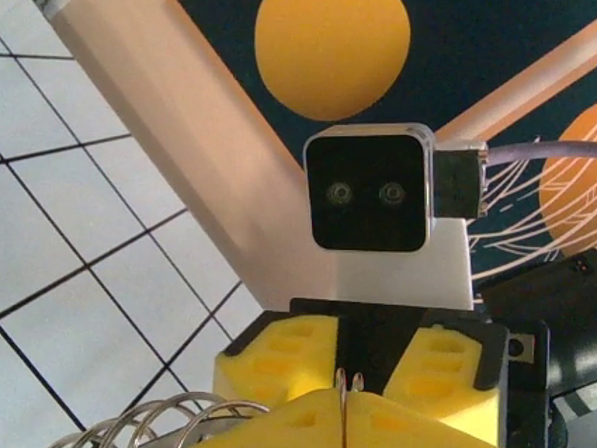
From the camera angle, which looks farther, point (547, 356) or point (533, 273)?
point (533, 273)

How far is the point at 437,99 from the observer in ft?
2.036

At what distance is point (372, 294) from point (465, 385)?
0.073 meters

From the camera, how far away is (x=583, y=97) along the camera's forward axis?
58.6 cm

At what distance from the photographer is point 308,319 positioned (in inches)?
6.96

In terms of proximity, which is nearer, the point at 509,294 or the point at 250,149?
the point at 509,294

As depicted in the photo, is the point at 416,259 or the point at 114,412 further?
the point at 114,412

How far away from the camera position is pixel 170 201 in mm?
604

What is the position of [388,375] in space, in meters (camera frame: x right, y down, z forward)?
(0.030, 0.050, 0.183)

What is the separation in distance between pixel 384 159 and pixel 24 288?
0.296m

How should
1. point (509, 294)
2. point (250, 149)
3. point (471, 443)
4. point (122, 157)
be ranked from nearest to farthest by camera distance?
point (471, 443) → point (509, 294) → point (122, 157) → point (250, 149)

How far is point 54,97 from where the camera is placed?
0.534 meters

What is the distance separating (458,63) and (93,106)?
1.295 feet

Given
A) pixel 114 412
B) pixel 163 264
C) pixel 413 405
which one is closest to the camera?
pixel 413 405

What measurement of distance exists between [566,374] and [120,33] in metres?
0.630

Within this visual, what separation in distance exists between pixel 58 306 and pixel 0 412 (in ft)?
0.298

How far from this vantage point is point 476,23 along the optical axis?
59.1 cm

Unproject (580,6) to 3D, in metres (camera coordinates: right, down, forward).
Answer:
(0.298, -0.230, 0.563)

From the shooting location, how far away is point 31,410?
33.3cm

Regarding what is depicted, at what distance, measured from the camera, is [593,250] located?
0.247 m

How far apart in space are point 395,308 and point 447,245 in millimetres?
28

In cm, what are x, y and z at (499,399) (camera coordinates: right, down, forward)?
(4.7, 4.1, 12.8)

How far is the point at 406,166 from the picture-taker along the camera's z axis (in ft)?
0.588
